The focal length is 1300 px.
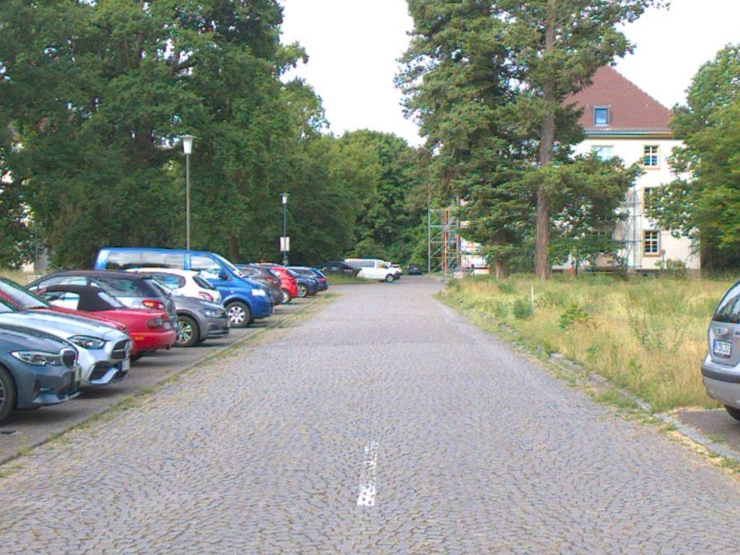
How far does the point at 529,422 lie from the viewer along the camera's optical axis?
1270cm

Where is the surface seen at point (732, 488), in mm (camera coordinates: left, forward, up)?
(-2579, 9189, -1434)

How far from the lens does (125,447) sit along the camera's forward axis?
11395 mm

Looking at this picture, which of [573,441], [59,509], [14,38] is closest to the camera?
[59,509]

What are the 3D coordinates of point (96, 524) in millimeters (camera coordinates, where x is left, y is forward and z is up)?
(1671, 7991, -1434)

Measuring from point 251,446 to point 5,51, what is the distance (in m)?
66.4

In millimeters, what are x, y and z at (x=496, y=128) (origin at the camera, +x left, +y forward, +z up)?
(-7446, 76057, 8329)

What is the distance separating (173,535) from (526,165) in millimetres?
63731

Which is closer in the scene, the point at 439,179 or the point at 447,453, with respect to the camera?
the point at 447,453

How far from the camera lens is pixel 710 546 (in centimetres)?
716

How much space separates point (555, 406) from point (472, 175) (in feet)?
200

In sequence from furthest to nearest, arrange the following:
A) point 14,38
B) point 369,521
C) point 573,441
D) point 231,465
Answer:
point 14,38
point 573,441
point 231,465
point 369,521

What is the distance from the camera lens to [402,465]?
10082mm

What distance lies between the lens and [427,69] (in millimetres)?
79563

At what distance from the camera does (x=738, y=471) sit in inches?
403

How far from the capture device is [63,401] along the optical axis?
13.5 m

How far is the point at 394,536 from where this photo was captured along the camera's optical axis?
7367mm

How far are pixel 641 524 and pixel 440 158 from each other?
68.6 m

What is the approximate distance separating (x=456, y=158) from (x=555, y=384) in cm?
6018

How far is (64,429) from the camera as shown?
42.4 ft

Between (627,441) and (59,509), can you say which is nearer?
(59,509)

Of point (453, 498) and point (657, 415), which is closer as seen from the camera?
point (453, 498)

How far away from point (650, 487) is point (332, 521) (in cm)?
252
